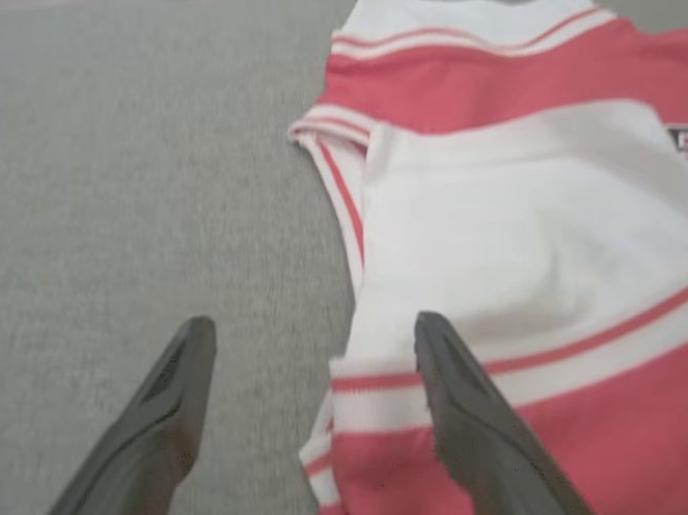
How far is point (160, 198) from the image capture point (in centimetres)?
19.4

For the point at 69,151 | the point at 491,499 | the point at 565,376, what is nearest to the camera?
the point at 491,499

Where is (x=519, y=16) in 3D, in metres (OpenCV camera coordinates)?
(0.099, -0.137, 0.299)

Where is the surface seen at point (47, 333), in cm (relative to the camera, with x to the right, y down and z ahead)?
(-9.3, 2.4, 15.1)

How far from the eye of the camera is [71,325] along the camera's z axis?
0.504ft

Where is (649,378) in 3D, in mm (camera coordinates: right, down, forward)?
(82, 33, 139)

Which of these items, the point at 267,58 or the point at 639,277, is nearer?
the point at 639,277

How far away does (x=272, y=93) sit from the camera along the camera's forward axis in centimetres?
24.9

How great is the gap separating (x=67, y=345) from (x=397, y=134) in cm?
14.6

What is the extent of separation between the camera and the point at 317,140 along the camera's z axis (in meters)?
0.216

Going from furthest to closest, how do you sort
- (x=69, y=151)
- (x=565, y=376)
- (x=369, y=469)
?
1. (x=69, y=151)
2. (x=565, y=376)
3. (x=369, y=469)

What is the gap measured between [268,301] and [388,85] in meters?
0.135

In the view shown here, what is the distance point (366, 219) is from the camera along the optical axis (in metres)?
0.181

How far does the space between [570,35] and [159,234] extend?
0.237 meters

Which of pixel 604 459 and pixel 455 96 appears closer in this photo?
pixel 604 459

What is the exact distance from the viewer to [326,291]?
167 mm

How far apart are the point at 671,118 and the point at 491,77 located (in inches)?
3.21

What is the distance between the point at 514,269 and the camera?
0.156 metres

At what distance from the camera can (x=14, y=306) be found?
0.519 feet

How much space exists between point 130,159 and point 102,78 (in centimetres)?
8.4

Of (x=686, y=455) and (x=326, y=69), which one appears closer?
(x=686, y=455)

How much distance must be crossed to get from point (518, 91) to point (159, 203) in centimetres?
17.0

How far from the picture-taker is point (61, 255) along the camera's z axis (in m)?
0.173
